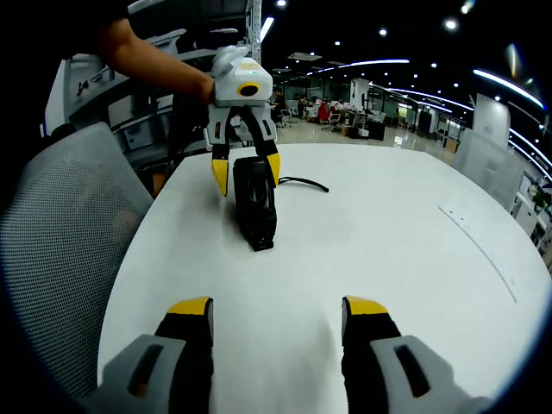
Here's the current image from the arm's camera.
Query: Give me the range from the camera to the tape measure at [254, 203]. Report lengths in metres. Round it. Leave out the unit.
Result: 0.20
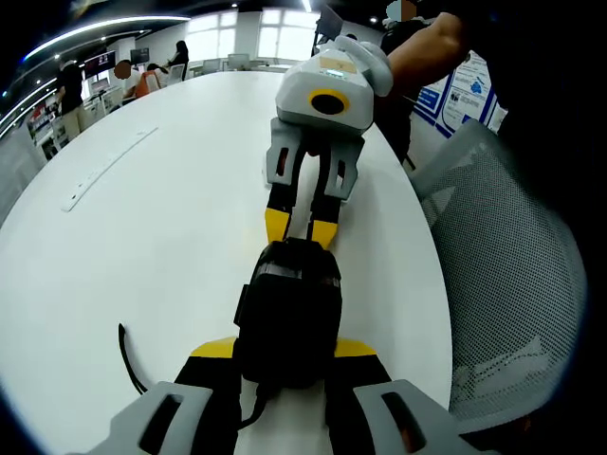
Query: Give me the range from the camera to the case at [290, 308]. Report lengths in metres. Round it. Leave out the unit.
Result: 0.08
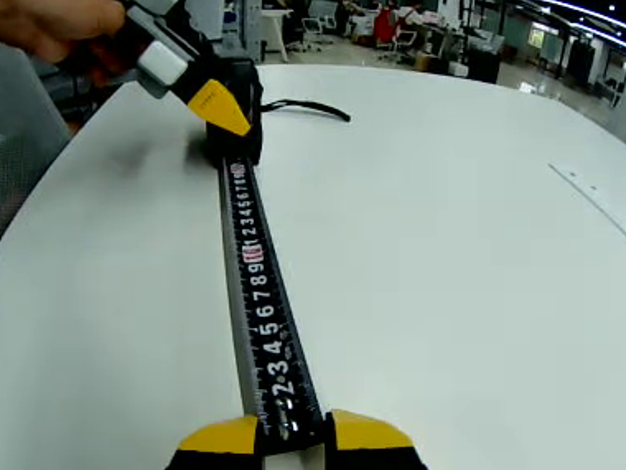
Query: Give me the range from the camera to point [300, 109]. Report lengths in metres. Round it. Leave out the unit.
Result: 0.42
